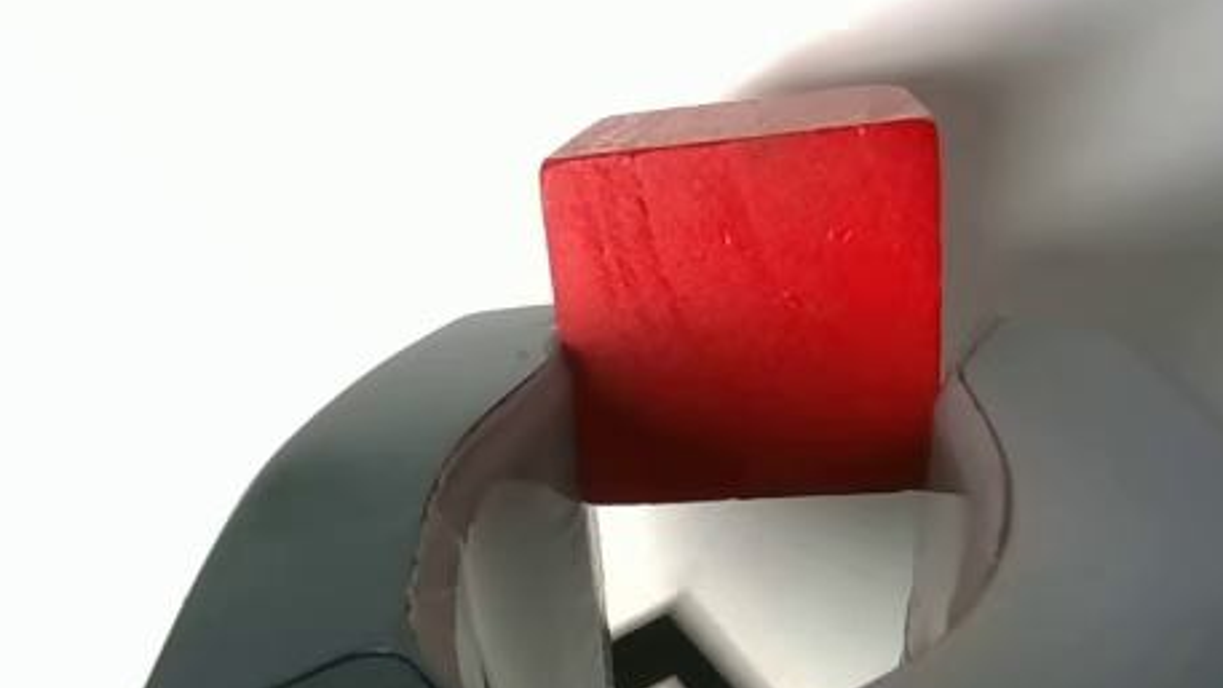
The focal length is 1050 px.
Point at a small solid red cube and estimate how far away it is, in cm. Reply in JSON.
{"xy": [742, 247], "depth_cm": 10.5}
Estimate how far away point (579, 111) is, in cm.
18.5
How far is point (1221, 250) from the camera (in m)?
0.167
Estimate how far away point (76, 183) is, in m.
0.221
